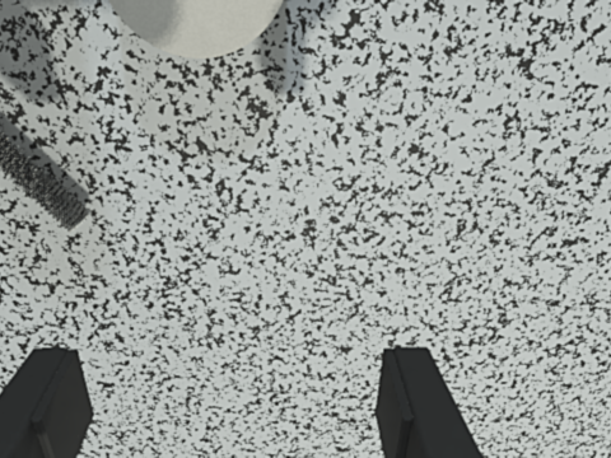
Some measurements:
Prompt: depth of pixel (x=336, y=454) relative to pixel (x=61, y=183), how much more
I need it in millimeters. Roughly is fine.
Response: 104 millimetres

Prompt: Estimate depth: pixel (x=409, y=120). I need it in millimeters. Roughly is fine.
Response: 183 millimetres

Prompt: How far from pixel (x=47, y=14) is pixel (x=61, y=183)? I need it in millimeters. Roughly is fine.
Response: 57 millimetres

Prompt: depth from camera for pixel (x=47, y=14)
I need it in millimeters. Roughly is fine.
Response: 153 millimetres

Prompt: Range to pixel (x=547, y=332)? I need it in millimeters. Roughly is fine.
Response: 244 millimetres

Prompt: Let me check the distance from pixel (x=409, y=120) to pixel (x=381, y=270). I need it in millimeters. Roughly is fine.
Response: 67 millimetres

